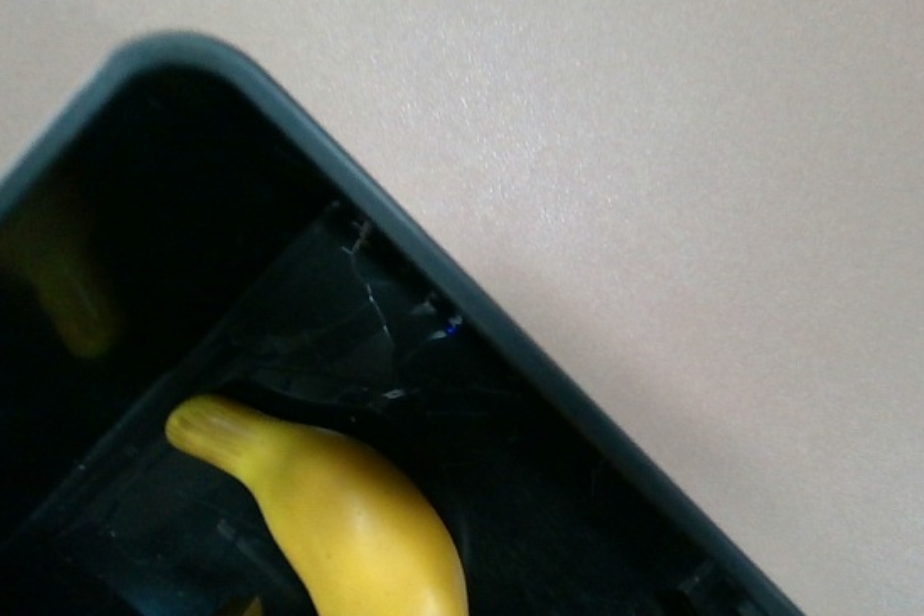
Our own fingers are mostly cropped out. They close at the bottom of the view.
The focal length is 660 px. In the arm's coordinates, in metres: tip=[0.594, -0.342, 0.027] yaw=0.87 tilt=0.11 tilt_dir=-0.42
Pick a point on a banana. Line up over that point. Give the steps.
Banana: pixel (359, 583)
Where the gripper would land: (459, 587)
Offset right in the picture ≈ -0.025 m
Offset up in the picture ≈ 0.006 m
Picture right, in the arm's axes = (cos(yaw), sin(yaw)) = (cos(0.87), sin(0.87)) = (0.645, 0.764)
Picture up, in the arm's axes = (-sin(yaw), cos(yaw)) = (-0.764, 0.645)
Move = offset right × picture right + offset up × picture up = -0.025 × (0.645, 0.764) + 0.006 × (-0.764, 0.645) = (-0.021, -0.015) m
Goal = tip + move = (0.594, -0.342) + (-0.021, -0.015) = (0.573, -0.357) m
Distance to move = √((-0.021)² + (-0.015)²) = 0.026 m
Lined up already (within 0.02 m)? 0.026 ≥ 0.02, so no
